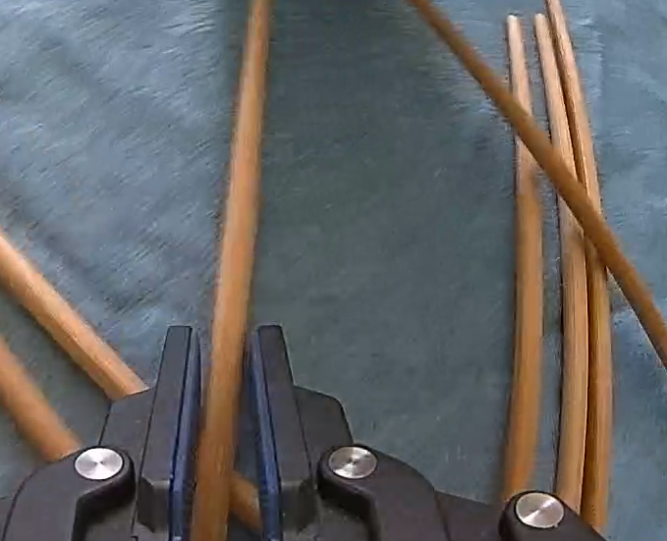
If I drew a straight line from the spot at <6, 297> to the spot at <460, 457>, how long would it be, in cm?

11.2cm

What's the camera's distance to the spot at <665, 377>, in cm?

17.9cm

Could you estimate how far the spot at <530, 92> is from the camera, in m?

0.185m

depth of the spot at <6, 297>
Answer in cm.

11.3cm

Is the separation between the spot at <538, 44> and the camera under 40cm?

yes

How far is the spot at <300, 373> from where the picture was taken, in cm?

13.5cm

